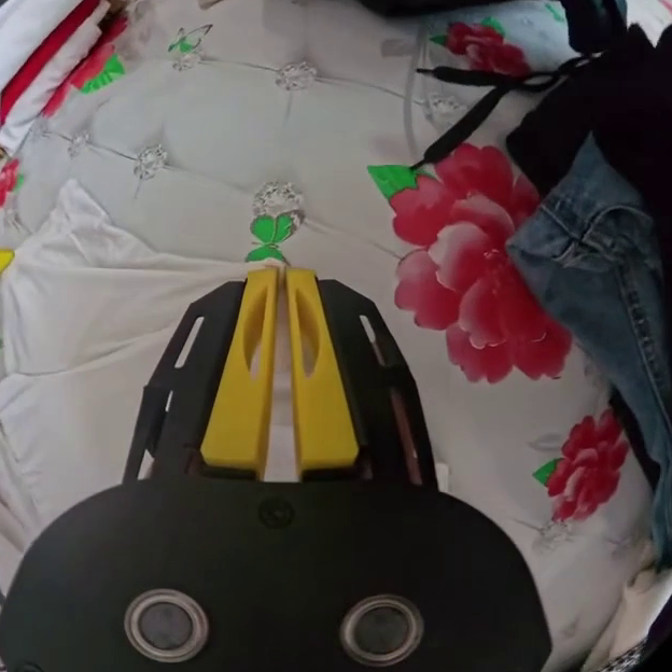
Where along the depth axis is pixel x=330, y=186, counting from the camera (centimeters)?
16.4 centimeters
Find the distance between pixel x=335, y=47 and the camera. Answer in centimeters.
16.4 centimeters
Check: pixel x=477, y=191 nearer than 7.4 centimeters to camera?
no
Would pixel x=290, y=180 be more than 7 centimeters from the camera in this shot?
yes
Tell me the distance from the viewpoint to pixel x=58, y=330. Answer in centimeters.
17.0 centimeters
